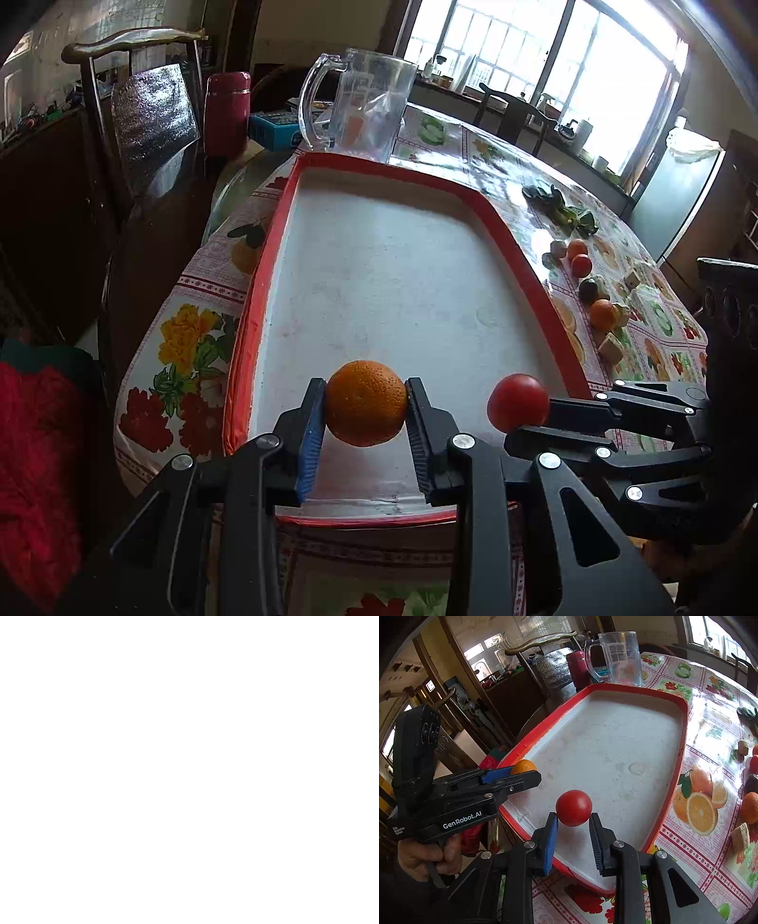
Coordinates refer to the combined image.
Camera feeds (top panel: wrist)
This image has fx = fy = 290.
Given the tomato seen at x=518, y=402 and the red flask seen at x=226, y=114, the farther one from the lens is the red flask.
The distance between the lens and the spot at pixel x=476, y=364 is 18 cm.
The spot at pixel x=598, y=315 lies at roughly 24 cm from the camera.
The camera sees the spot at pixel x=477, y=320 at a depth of 21 cm.
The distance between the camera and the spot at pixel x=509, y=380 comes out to 13 cm.
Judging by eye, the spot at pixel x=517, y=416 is 12 cm from the camera.
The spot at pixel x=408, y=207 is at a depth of 29 cm.
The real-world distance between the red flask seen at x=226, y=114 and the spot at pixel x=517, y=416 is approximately 46 cm.
